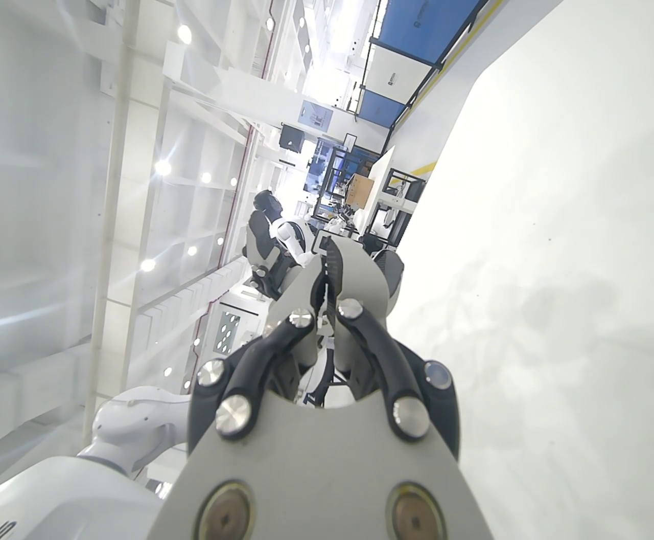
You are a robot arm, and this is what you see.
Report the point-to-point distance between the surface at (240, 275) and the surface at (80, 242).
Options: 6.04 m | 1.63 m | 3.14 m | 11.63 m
3.14 m
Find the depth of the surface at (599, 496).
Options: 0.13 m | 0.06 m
0.13 m
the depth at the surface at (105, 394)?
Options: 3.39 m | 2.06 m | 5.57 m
3.39 m
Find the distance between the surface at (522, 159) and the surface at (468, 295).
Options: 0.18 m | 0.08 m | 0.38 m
0.18 m
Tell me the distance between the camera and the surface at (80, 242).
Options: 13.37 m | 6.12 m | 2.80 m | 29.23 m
2.80 m
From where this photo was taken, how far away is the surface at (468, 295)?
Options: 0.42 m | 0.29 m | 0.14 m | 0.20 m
0.29 m
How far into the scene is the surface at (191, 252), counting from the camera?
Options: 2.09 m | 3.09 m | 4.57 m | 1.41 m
4.57 m
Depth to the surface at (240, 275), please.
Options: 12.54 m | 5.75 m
5.75 m
